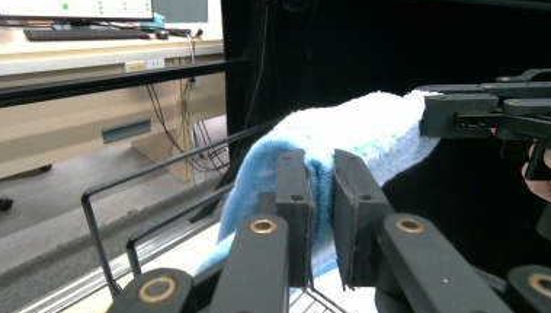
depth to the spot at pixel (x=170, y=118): 5 feet
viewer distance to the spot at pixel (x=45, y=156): 4 feet
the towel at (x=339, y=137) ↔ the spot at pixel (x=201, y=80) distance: 5 feet
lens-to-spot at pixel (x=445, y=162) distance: 4 feet
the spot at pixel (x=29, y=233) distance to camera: 4 feet
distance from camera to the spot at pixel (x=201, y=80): 5 feet
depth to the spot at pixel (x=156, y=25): 5 feet
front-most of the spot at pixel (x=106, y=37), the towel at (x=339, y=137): The towel at (x=339, y=137)
